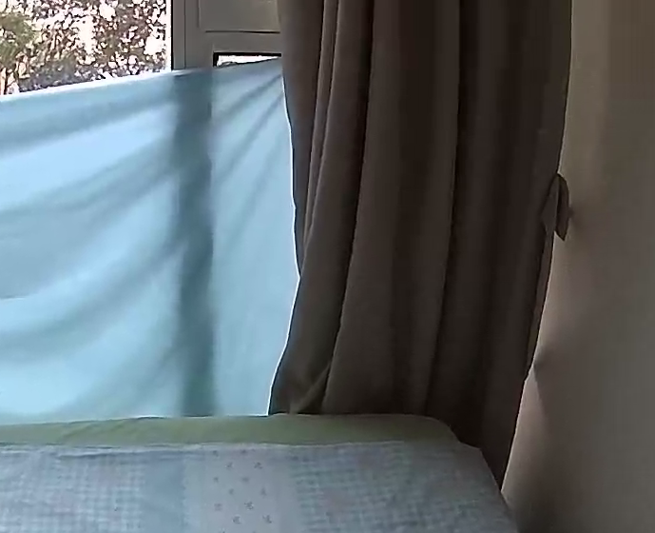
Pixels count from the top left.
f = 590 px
Guess how far point (13, 364) is from the lens.
1. 186 mm 2. 1132 mm 3. 339 mm 4. 620 mm
2. 1132 mm
Is point (395, 13) nearer to the camera than point (316, 306), or the other way round?
1. point (395, 13) 2. point (316, 306)
1. point (395, 13)
In three-dimensional space, how far apart are point (395, 13) and point (316, 306)?
1. 1709 mm 2. 944 mm 3. 288 mm 4. 521 mm
4. 521 mm
What is the depth value of point (32, 359)?
1. 607 mm 2. 1142 mm
2. 1142 mm
